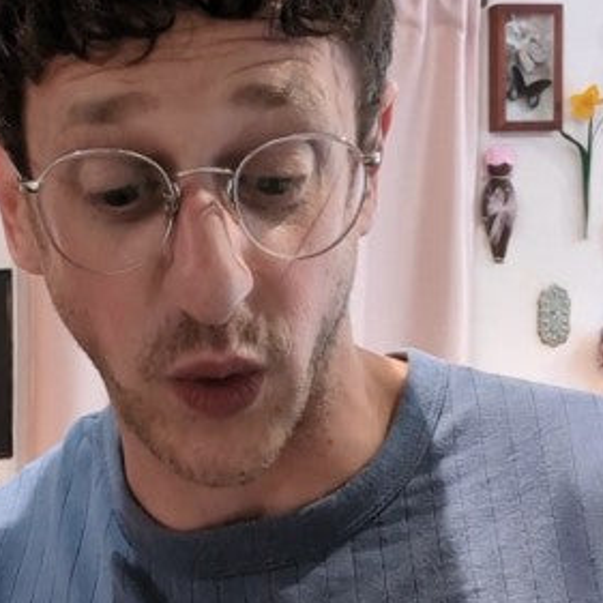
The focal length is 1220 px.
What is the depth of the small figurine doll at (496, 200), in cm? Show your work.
Edge pixels: (498, 150), (498, 263)
True span ≈ 32.9 cm
Span in the image = 263 - 150 = 113 px
Distance = focal length · true span / span in the image = 1220 · 32.9 / 113 = 355.2 cm
